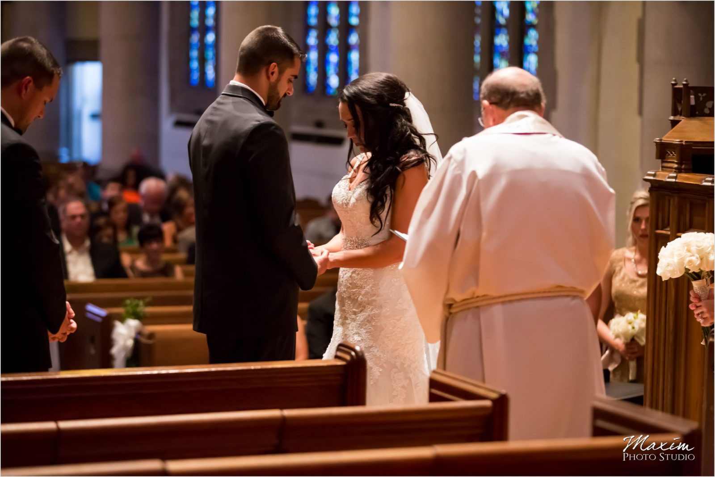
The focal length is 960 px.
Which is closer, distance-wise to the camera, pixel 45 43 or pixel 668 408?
pixel 668 408

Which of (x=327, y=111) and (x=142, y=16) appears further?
(x=142, y=16)

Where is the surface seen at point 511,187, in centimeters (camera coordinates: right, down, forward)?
(53, -18, 329)

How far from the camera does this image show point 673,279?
451 cm

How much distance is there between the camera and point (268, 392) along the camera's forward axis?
2955 millimetres

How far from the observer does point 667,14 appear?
797cm

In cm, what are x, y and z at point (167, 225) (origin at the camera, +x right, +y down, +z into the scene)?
(-236, -16, 1191)

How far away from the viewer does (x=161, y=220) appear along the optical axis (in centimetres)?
1256

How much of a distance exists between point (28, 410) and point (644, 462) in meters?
1.68

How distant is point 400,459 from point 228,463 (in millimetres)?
359

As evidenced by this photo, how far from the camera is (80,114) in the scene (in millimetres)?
28781

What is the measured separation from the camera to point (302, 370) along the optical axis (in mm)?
2973

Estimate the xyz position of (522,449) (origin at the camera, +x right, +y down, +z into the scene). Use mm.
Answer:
(358, 459, 2084)

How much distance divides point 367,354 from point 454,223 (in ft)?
3.31

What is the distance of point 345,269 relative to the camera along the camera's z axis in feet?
13.8

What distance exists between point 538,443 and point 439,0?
8.77 metres

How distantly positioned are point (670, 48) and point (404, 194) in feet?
16.5

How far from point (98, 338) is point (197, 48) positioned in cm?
1655

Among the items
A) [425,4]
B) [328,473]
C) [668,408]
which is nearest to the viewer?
[328,473]

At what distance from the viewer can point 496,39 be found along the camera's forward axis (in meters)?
14.2

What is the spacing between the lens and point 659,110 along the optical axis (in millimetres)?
8320

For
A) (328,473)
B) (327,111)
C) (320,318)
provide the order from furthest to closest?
(327,111), (320,318), (328,473)

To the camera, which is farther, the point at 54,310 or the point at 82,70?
the point at 82,70
